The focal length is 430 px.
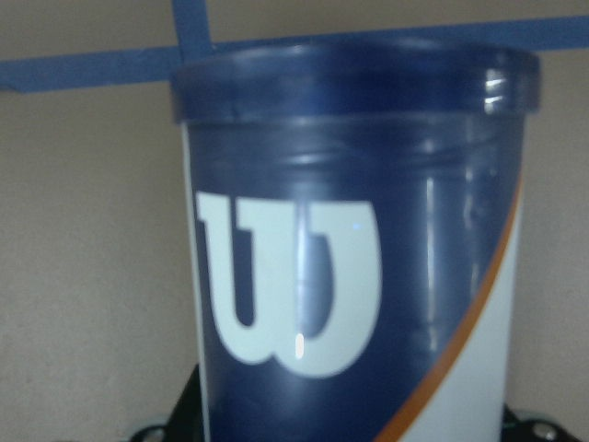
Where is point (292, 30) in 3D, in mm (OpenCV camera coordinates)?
(-1, -59, 132)

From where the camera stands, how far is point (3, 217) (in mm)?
140

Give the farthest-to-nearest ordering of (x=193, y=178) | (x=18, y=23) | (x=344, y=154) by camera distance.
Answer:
(x=18, y=23) > (x=193, y=178) > (x=344, y=154)

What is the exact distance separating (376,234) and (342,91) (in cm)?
2.5

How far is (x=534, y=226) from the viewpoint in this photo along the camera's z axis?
14.9cm

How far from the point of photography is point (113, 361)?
0.152 metres

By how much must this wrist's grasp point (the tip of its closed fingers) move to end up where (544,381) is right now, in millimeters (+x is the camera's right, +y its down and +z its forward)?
(82, 3, 1)

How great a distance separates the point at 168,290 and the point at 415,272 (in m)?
0.096

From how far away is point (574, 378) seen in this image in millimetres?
162

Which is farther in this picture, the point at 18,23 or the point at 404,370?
the point at 18,23

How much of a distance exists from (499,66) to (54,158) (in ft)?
0.472

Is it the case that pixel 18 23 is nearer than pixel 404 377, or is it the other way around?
pixel 404 377

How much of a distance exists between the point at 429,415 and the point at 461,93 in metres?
0.079

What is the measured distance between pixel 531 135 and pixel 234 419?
0.127 meters

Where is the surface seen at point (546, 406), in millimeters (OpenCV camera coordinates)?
(96, 71, 163)

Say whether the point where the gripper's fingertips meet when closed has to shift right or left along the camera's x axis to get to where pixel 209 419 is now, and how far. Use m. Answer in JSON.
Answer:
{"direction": "left", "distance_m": 0.034}

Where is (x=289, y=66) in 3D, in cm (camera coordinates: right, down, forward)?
(-0.1, -2.9, 7.9)

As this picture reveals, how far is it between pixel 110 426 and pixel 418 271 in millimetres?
136

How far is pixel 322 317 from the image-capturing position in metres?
0.077

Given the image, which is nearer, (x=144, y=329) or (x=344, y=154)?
(x=344, y=154)

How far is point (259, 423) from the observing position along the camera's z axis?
91 millimetres

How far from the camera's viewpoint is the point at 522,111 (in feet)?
0.439

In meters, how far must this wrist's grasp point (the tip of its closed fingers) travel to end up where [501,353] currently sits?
0.062

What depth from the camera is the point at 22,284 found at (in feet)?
0.475

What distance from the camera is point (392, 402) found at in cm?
8.7

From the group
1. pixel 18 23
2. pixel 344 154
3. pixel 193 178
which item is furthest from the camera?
pixel 18 23
